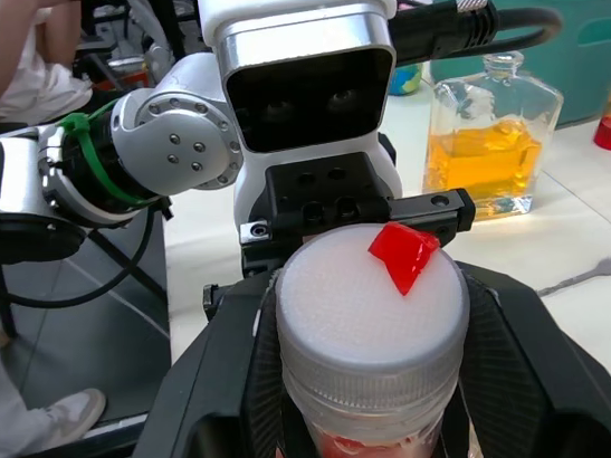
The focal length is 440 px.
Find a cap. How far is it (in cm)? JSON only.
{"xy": [371, 354], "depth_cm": 7.5}
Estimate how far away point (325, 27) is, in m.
0.10
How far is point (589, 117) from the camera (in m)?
0.54
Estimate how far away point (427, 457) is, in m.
0.10
